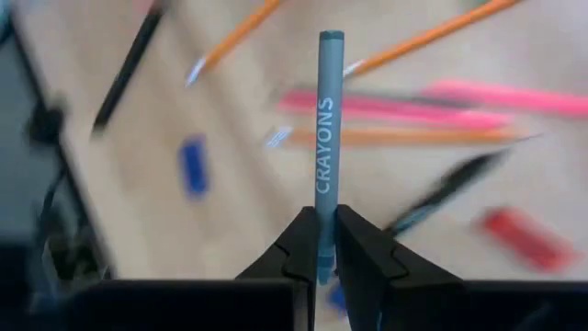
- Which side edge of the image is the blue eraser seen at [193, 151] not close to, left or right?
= right
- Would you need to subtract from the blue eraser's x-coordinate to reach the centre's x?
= no
